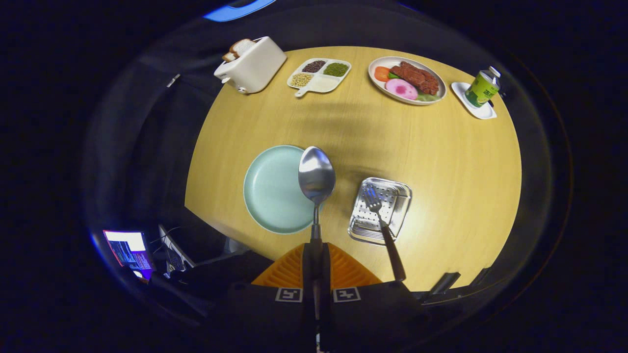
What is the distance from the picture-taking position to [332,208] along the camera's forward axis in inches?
12.69

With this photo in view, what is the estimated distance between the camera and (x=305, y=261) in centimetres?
10.4

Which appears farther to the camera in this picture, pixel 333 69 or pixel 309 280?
pixel 333 69

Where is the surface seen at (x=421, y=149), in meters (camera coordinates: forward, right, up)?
(0.277, 0.212, 0.080)

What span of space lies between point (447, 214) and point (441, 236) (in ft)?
0.174

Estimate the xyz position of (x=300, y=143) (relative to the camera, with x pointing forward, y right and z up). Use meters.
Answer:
(0.361, -0.041, 0.104)

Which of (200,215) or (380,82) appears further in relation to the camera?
(200,215)

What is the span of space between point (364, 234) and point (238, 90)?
22.98 inches

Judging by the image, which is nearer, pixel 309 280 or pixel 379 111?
pixel 309 280

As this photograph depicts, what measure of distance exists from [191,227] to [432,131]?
1320 millimetres

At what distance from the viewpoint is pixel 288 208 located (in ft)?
1.139

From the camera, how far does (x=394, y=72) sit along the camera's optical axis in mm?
278

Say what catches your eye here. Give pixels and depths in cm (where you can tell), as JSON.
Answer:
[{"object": "plate", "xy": [272, 189], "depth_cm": 36.4}, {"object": "wire cutlery holder", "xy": [403, 192]}, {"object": "spoon", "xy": [316, 175], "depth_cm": 16.1}]

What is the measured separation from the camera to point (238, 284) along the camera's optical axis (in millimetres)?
64

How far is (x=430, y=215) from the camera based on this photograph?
0.258m

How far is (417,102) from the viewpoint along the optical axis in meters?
0.262

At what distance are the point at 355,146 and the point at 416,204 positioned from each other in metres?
0.185

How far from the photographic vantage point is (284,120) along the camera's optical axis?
382mm
